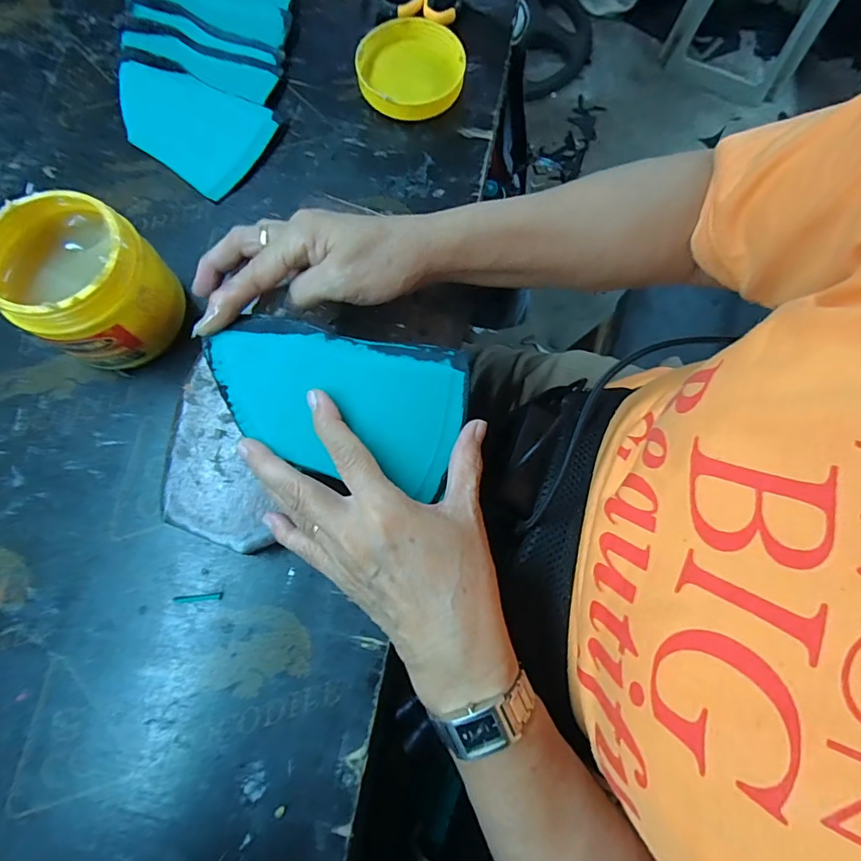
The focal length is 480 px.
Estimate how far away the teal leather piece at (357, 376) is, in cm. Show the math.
Endpoints: (205, 358), (465, 407)
Physical span ≈ 15.9 cm
Apparent span = √((465 − 205)² + (407 − 358)²) = 265 px
Depth = focal length × physical span / apparent span = 480 × 15.9 / 265 = 28.8 cm
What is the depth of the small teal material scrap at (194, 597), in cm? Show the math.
Endpoints: (172, 600), (222, 595)
Physical span ≈ 3.3 cm
Apparent span = √((222 − 172)² + (600 − 595)²) = 50 px
Depth = focal length × physical span / apparent span = 480 × 3.3 / 50 = 31.7 cm
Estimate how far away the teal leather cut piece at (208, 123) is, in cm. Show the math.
Endpoints: (119, 67), (276, 133)
Physical span ≈ 15.0 cm
Apparent span = √((276 − 119)² + (133 − 67)²) = 170 px
Depth = focal length × physical span / apparent span = 480 × 15.0 / 170 = 42.4 cm
